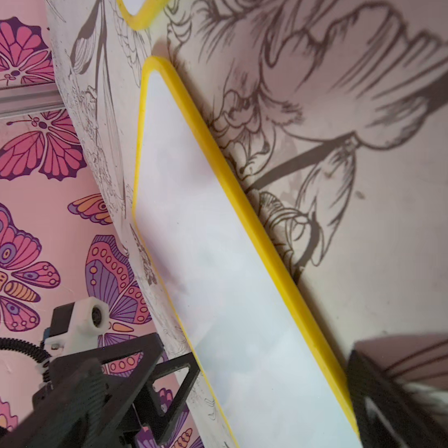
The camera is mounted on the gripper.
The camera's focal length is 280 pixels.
Q1. Approach-axis distance from fingertips to the whiteboard seen at column 222, row 296, please. Report lengths in centimetres. Digits only.
A1. 7.1

Q2. Side offset from my fingertips to the whiteboard seen at column 222, row 296 (centimetres)? Digits only. Positive means right.
A2. -0.3

